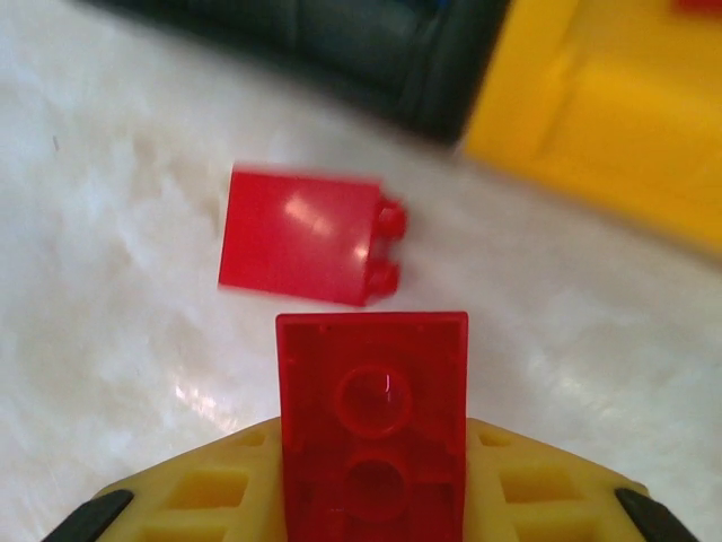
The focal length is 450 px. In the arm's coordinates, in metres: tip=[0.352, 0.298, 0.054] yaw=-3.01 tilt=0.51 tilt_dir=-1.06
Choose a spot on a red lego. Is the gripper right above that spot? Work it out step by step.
Red lego: pixel (371, 412)
Spot straight below the gripper: (364, 443)
Gap right in the picture ~ 0.006 m
Gap up in the picture ~ 0.012 m
Picture right, in the arm's axes = (cos(yaw), sin(yaw)) = (cos(-3.01), sin(-3.01)) = (-0.991, -0.131)
Picture up, in the arm's axes = (-sin(yaw), cos(yaw)) = (0.131, -0.991)
Move = gap right * picture right + gap up * picture up = 0.006 * (-0.991, -0.131) + 0.012 * (0.131, -0.991) = (-0.004, -0.013) m
New position = tip + move = (0.352, 0.298) + (-0.004, -0.013) = (0.348, 0.285) m
Length of the move = sqrt((-0.004)**2 + (-0.013)**2) = 0.014 m
Lined up (within 0.02 m)? 0.014 < 0.02, so yes
